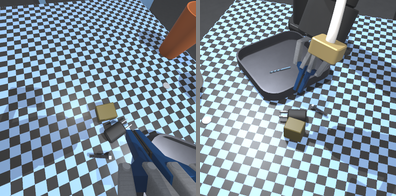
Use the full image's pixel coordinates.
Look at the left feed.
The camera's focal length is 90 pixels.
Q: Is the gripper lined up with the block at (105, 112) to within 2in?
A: Yes
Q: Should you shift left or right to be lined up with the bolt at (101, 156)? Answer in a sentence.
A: With respect to the fingers, the bolt at (101, 156) is located on the left.
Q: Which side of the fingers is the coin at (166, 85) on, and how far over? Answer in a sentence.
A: The arm's lateral step to align the jaws with the coin at (166, 85) is 13.8cm to the right.
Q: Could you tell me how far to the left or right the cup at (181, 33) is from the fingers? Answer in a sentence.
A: Lining my fingers up with the cup at (181, 33) takes a sideways move of 15.6cm to the right.
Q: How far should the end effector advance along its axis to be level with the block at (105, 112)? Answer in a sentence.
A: The fingertips would draw even with the block at (105, 112) after a forward move of 5.8cm.
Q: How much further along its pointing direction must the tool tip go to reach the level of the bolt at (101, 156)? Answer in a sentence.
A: The fingertips would draw even with the bolt at (101, 156) after a forward move of 4.4cm.
